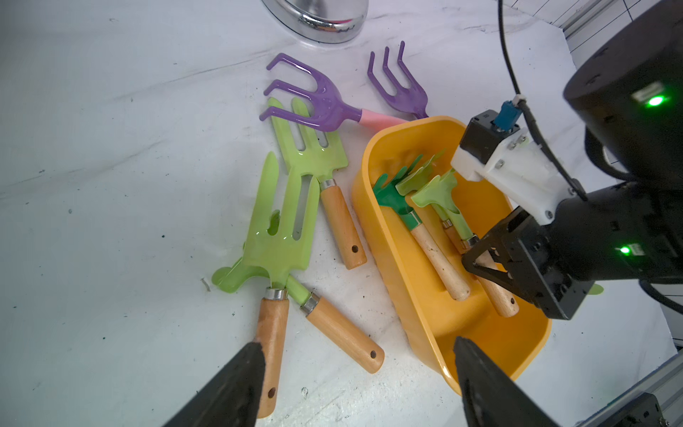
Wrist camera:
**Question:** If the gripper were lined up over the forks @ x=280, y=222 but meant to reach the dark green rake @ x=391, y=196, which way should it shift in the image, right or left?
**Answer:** right

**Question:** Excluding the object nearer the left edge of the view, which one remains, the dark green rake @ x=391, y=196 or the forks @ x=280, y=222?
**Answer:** the dark green rake

